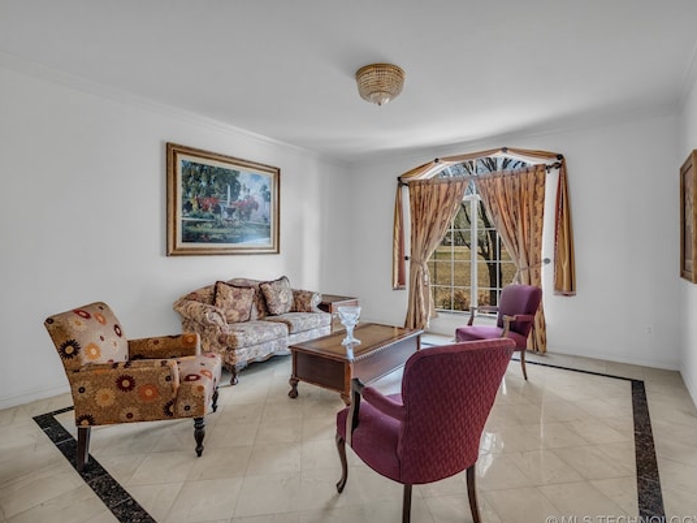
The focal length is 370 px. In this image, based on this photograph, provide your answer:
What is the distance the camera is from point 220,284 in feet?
13.5

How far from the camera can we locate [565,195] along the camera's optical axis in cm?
428

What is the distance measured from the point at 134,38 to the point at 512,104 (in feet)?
10.8

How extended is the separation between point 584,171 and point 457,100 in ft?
6.19

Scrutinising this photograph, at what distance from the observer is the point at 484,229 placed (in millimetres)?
5104

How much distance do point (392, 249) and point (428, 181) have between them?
1.18 meters

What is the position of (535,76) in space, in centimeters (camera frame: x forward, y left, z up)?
(302, -156, 154)

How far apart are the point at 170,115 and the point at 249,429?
3.22m

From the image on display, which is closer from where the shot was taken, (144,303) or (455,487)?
(455,487)

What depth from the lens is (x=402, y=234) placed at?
225 inches

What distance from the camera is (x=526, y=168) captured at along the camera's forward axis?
178 inches

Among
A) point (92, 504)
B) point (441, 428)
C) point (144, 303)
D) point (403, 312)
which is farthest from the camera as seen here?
point (403, 312)

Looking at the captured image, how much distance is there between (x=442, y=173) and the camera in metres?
5.51

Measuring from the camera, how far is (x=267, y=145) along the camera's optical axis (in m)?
4.96

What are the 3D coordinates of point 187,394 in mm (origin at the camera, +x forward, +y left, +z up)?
(2293, 969, -806)

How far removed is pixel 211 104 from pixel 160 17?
1423 mm

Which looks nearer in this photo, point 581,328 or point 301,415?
point 301,415

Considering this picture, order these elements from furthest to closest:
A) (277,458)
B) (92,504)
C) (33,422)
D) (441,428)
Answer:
1. (33,422)
2. (277,458)
3. (92,504)
4. (441,428)

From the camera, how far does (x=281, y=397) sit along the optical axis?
3245 mm

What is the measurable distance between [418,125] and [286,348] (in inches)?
115

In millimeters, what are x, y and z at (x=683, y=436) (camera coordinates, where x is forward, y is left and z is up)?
(2445, -2258, -1178)

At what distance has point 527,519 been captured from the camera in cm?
174

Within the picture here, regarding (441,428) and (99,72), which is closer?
(441,428)
